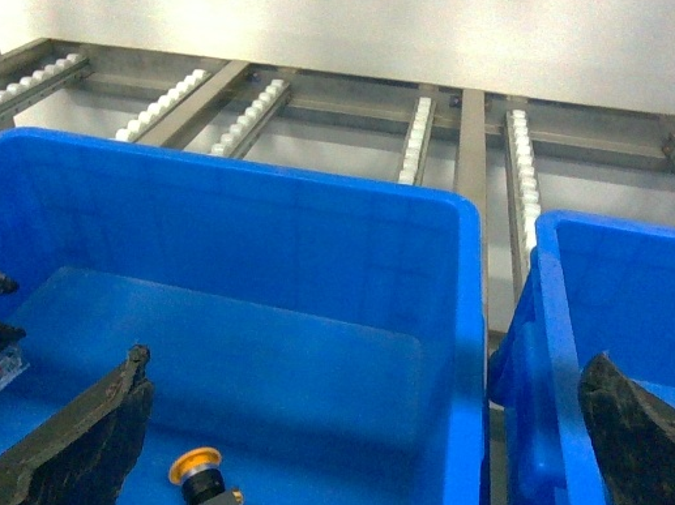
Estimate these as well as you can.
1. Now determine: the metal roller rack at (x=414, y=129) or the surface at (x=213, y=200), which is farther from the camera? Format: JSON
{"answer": "metal roller rack at (x=414, y=129)"}
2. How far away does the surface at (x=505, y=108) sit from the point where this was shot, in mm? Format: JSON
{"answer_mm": 959}
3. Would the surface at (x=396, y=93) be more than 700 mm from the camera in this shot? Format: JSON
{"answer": true}
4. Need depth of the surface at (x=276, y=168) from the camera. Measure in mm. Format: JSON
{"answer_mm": 425}
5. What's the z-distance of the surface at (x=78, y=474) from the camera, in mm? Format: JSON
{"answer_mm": 73}
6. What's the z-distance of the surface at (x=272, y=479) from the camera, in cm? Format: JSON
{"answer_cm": 38.9}
